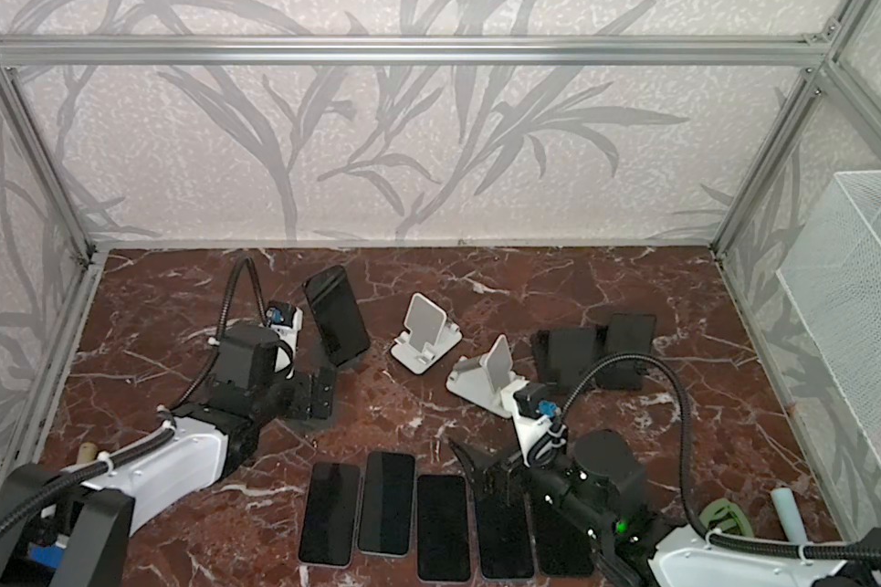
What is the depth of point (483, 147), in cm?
113.7
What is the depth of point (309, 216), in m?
1.25
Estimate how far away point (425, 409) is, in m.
1.03
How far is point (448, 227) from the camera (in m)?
1.27
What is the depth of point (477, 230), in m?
1.27
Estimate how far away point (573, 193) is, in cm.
121.6
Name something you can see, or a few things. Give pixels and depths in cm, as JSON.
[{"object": "black phone", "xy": [330, 487], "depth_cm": 94.5}, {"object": "black phone stand", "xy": [563, 356], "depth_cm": 100.5}, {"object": "black phone on white stand", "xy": [389, 473], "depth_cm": 96.4}, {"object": "black phone right white stand", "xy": [561, 536], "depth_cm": 74.0}, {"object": "black stand", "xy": [627, 338], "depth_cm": 101.3}, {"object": "white phone stand back", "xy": [428, 335], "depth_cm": 103.6}]
